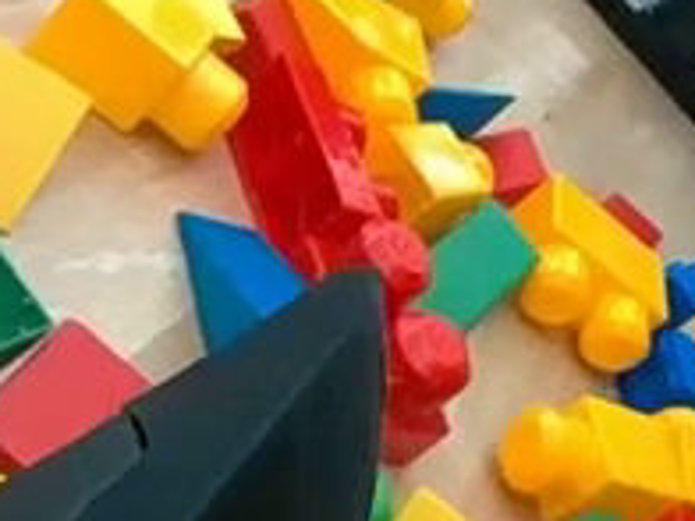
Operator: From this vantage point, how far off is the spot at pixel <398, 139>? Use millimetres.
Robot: The range from the camera to the spot at pixel <398, 139> is 388 mm.
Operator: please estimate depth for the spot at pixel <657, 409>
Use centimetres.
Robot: Seen from the camera, the spot at pixel <657, 409> lies at a depth of 43.1 cm.
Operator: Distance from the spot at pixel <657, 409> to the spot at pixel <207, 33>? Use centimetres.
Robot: The spot at pixel <207, 33> and the spot at pixel <657, 409> sit about 21.7 cm from each other.
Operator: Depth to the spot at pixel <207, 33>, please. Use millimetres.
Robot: From the viewpoint of this photo, the spot at pixel <207, 33> is 351 mm away.
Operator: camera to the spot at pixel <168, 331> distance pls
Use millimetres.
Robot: Seen from the camera, the spot at pixel <168, 331> lies at a depth of 316 mm.
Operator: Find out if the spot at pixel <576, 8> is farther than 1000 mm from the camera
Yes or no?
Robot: No.
